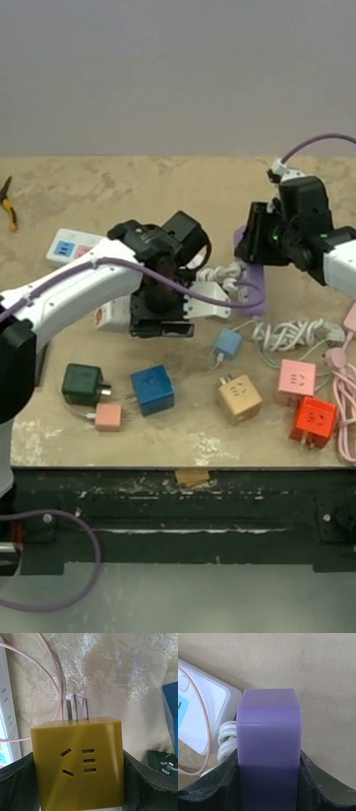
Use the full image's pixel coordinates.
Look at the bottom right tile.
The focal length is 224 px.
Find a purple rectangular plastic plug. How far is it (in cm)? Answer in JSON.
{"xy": [268, 743], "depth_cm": 10.6}
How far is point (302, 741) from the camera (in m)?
0.246
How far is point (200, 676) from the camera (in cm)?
24.1
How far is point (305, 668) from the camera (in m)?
0.243
